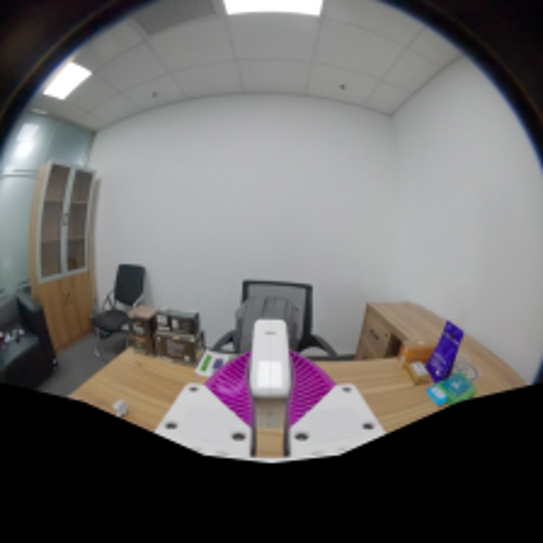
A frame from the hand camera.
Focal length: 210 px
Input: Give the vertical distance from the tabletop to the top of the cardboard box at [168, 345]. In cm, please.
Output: 10.0 cm.
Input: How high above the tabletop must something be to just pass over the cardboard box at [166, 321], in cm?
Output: 16.4 cm.
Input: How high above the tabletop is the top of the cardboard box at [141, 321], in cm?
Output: 14.2 cm.
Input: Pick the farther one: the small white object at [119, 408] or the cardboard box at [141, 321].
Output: The cardboard box.
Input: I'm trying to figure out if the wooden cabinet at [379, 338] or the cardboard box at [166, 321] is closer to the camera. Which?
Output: The cardboard box.
